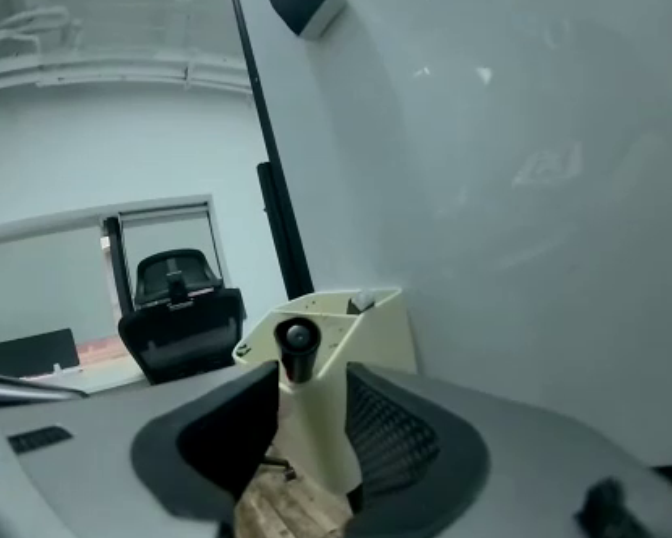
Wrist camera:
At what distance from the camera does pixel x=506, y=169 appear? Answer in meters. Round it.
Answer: 0.11 meters
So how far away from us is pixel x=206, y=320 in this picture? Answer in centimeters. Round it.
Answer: 94 centimeters
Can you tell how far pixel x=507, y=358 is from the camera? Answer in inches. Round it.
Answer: 5 inches
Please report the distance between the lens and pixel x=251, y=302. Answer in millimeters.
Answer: 1954 millimeters
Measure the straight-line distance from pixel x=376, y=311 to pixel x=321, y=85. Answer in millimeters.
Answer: 195 millimeters
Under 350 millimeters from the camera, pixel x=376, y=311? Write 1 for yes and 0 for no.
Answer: 1
